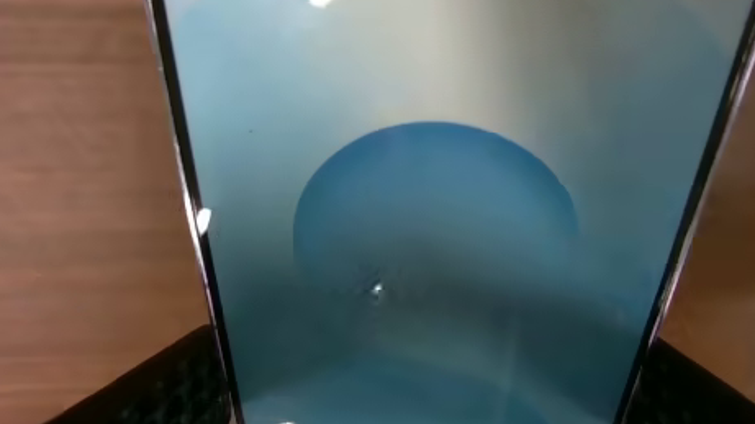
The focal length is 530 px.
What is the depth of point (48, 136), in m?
0.130
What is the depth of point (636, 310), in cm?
8.3
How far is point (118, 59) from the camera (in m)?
0.122
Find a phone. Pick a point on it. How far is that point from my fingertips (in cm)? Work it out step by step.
Where the fingertips would meet: at (426, 355), depth: about 9.5 cm
Phone: at (457, 56), depth: about 6.6 cm
Forward = object depth - fingertip depth = 6.6 - 9.5 = -2.9 cm
Right of the fingertips: about 0.4 cm
Down from the fingertips: about -4.7 cm
Distance = sqrt(forward^2 + right^2 + down^2) = sqrt((-2.9)^2 + 0.4^2 + (-4.7)^2) = 5.5 cm
